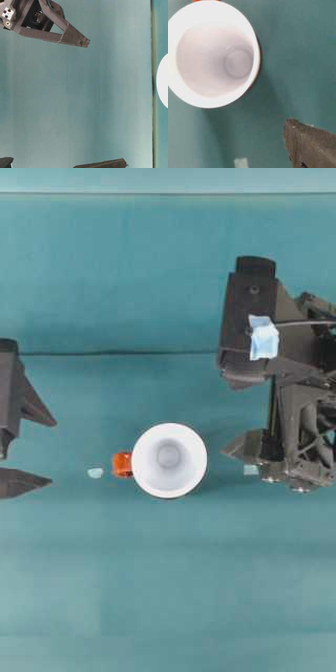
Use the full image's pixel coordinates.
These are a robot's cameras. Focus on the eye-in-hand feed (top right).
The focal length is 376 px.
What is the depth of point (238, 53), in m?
0.342
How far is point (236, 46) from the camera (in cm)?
33.2
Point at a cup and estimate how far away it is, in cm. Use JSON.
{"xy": [211, 52], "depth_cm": 32.1}
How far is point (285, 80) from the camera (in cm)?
35.5
